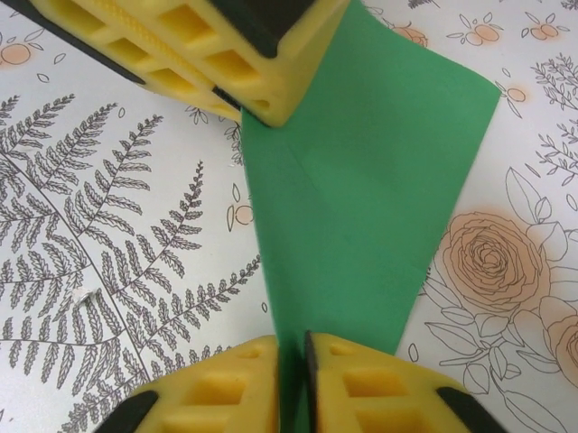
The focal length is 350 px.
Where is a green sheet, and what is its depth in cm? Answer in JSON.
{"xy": [356, 184], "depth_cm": 13.2}
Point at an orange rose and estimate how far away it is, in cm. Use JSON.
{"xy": [497, 271], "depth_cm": 12.5}
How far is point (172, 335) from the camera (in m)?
0.107
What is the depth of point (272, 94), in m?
0.076
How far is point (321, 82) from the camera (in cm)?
15.3
